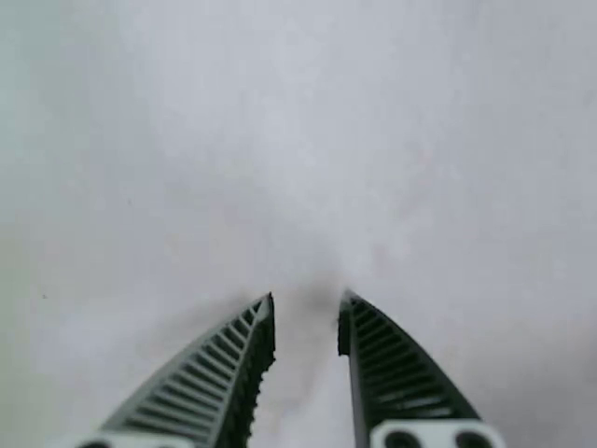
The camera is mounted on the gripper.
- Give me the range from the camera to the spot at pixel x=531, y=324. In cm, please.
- Approximately 15.4 cm
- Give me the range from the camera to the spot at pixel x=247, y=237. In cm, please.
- Approximately 15.0 cm
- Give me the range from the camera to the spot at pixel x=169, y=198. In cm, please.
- Approximately 14.8 cm
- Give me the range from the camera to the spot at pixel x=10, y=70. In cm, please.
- Approximately 13.9 cm
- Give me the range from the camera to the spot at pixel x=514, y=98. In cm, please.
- Approximately 14.5 cm
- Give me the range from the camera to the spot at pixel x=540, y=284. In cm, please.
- Approximately 15.2 cm
